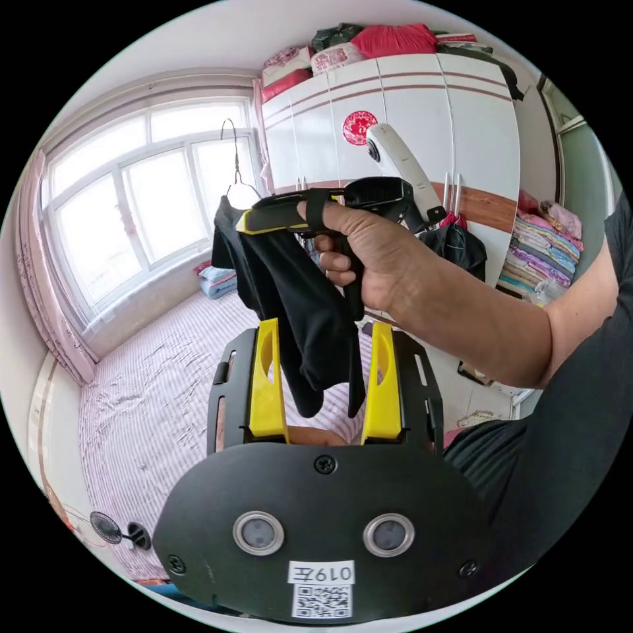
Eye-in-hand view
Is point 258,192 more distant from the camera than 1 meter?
yes

